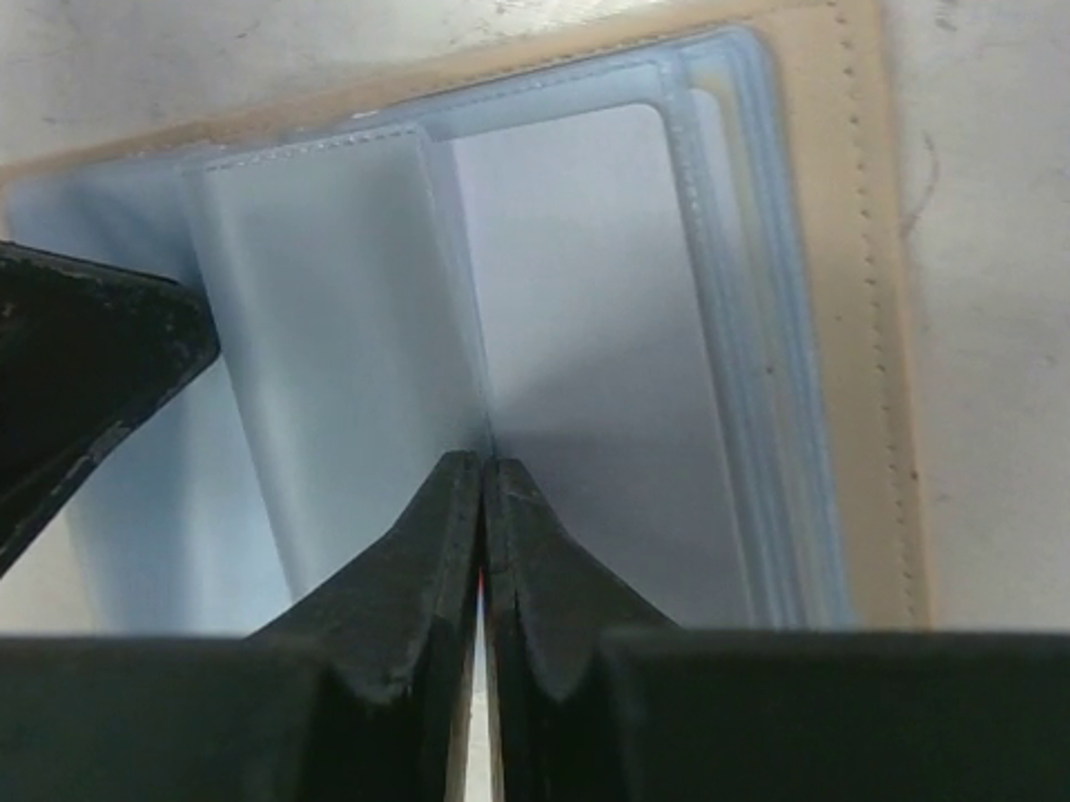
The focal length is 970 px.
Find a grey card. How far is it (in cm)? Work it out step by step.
Position in the image: (587, 337)
Endpoints: (490, 396), (708, 360)
Span in the image = sqrt((708 - 490)**2 + (396 - 360)**2) = 221 px
Physical span ~ 3.4 cm
Distance = focal length * physical span / span in the image = 970 * 3.4 / 221 = 14.9 cm
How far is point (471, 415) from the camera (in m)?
0.153
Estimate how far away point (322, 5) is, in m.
0.146
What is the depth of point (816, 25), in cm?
12.1
